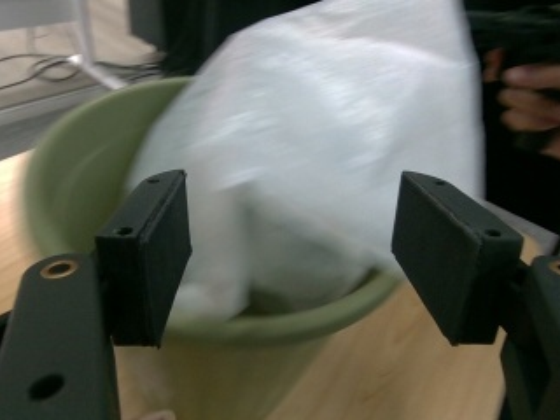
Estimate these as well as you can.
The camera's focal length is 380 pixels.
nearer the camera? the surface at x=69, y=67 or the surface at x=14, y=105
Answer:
The surface at x=14, y=105.
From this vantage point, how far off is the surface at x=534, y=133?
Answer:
12.9 inches.
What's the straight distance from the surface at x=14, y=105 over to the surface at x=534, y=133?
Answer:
76.1 inches.
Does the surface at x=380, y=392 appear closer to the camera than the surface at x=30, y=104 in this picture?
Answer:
Yes.
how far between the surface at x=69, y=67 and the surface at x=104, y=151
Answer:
81.6 inches.
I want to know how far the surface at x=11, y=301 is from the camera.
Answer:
13.2 inches.
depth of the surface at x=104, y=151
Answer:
9.9 inches.
